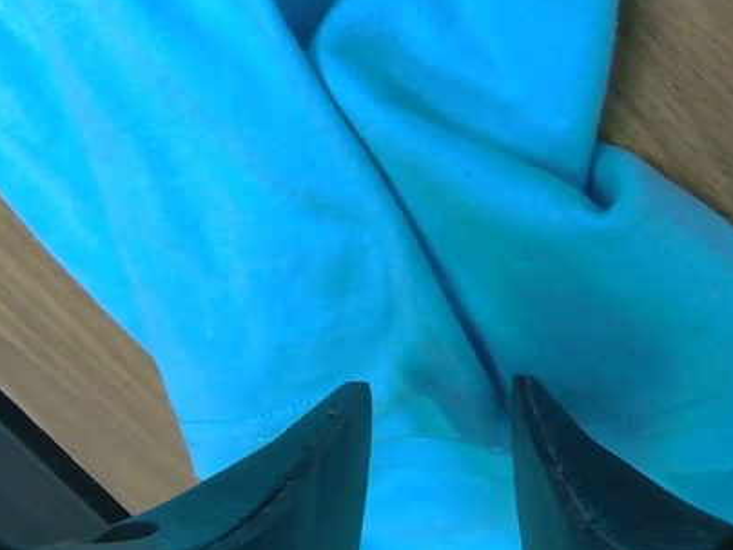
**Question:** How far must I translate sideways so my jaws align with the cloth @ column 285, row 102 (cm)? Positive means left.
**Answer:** +2.9

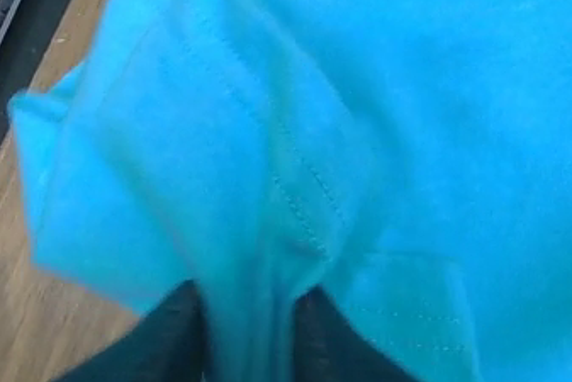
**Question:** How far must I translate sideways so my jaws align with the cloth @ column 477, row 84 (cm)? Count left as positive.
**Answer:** -5.1

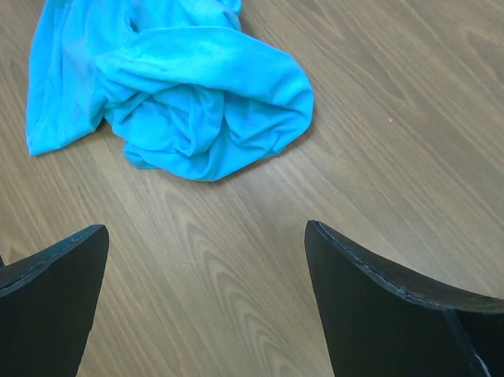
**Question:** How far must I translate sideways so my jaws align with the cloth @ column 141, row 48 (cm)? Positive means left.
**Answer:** +5.4

